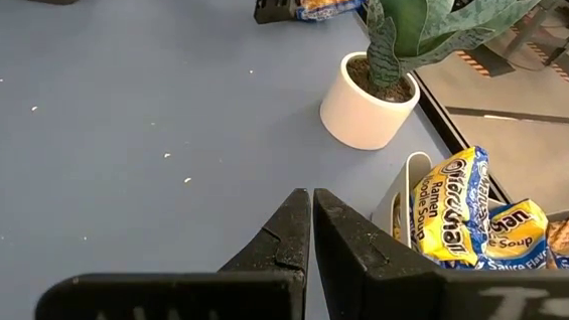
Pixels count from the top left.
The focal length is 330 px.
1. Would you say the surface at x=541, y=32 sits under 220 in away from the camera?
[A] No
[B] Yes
B
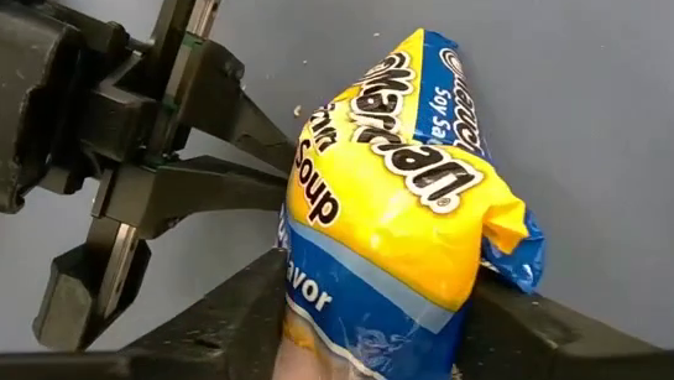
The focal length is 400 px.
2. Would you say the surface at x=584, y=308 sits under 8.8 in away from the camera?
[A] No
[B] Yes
B
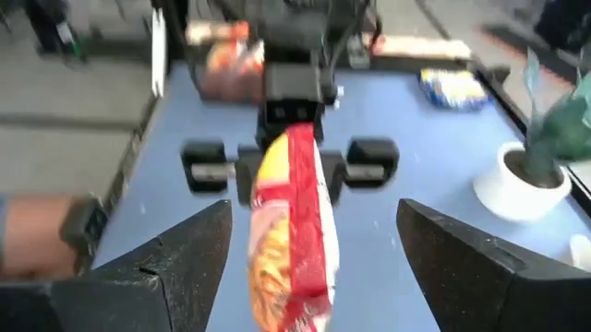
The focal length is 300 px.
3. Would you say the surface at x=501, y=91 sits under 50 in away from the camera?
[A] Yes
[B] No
A
